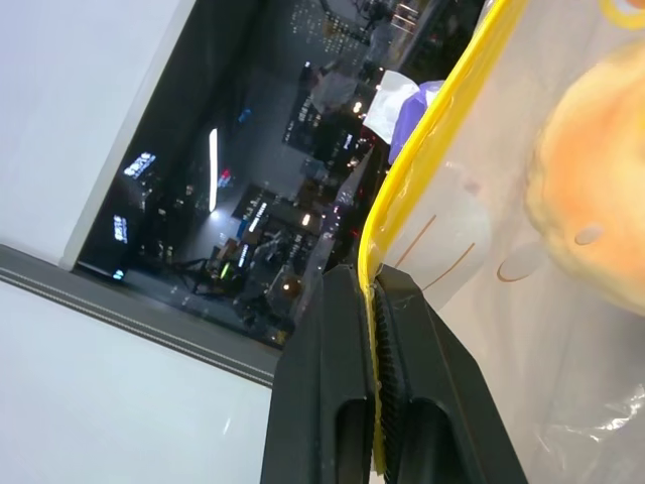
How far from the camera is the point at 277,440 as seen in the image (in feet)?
0.196

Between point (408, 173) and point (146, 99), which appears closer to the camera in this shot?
point (408, 173)

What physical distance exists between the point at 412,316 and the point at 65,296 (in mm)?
806

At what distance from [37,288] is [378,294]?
813mm

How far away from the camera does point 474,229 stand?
0.139m

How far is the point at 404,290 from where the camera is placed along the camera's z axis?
0.078m

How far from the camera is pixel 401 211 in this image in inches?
3.47

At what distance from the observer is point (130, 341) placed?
71.0 cm

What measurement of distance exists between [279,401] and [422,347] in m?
0.025

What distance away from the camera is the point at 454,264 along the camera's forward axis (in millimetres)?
143

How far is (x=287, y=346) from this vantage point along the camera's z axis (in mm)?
72

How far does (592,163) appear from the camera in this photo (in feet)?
0.464

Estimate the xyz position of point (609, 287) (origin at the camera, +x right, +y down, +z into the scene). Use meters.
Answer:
(0.098, 0.014, 0.136)

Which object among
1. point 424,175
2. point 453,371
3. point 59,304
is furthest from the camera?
point 59,304

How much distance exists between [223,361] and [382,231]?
76.1 cm

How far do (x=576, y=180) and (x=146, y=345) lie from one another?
0.733m

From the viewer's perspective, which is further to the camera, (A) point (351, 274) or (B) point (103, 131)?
(B) point (103, 131)

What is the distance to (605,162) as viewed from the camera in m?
0.139

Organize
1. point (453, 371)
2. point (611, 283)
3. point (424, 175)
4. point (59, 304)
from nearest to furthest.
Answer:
point (453, 371) < point (424, 175) < point (611, 283) < point (59, 304)

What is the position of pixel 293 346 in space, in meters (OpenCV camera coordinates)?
(-0.005, 0.018, 0.071)

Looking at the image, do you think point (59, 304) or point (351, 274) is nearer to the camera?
point (351, 274)

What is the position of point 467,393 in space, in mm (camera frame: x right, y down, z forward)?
(23, 23, 63)
